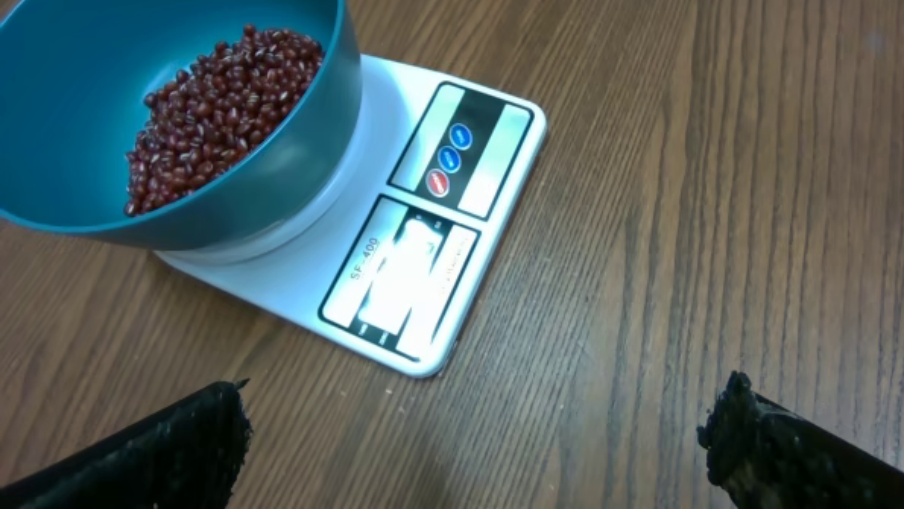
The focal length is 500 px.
> Say how the jaws should travel, in their own frame, to arrive at the teal bowl near column 116, row 22.
(a) left: 19.0 cm, then down: 6.1 cm, then forward: 20.2 cm (b) right: 19.0 cm, then down: 6.1 cm, then forward: 20.2 cm (c) left: 19.0 cm, then up: 6.1 cm, then forward: 20.2 cm (d) right: 19.0 cm, then up: 6.1 cm, then forward: 20.2 cm
(c) left: 19.0 cm, then up: 6.1 cm, then forward: 20.2 cm
> If the gripper moves 24 cm in the direction it points, is it still short of the white scale near column 366, row 268, or not?
(a) No (b) Yes
(a) No
> If I wanted my jaws lined up with the white scale near column 366, row 268, how far would I slide sideways?
(a) left: 5.8 cm (b) right: 5.8 cm
(a) left: 5.8 cm
